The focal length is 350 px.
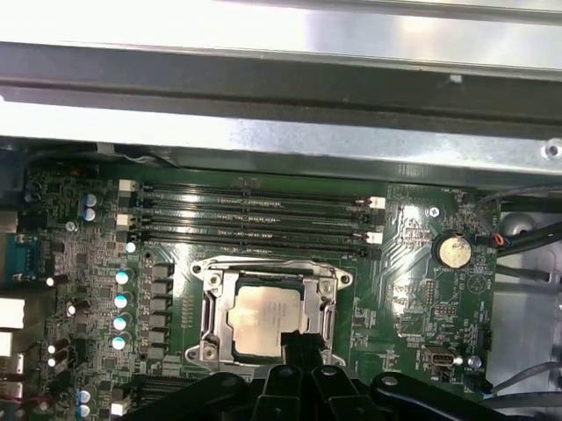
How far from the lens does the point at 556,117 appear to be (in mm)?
71

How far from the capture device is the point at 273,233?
222 mm

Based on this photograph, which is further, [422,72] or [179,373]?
[179,373]

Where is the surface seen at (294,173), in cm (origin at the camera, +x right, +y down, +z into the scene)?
(0.8, -2.5, 21.3)

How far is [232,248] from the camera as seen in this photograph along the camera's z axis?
223 mm

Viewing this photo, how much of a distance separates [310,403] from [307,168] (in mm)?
122

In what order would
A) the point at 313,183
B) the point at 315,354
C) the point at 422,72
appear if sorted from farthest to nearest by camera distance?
the point at 313,183
the point at 315,354
the point at 422,72

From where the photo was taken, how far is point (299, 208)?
0.725ft

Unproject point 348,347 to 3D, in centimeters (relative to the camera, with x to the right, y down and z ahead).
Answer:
(4.4, 8.7, 22.6)

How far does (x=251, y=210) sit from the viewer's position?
8.73 inches

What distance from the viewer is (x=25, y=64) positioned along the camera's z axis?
0.070m

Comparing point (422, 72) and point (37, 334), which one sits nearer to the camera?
point (422, 72)

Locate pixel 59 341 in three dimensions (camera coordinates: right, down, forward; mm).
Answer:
(-142, 81, 220)

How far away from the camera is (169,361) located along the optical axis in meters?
0.226

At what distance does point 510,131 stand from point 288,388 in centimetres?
8.8

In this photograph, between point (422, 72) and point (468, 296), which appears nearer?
point (422, 72)

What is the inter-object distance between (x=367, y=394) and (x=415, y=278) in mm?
133

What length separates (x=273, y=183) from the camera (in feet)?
0.725

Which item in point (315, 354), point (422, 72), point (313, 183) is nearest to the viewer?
point (422, 72)

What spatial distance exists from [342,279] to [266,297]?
0.051m

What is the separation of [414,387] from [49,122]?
4.67 inches

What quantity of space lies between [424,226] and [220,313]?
0.142m

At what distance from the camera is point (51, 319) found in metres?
0.226
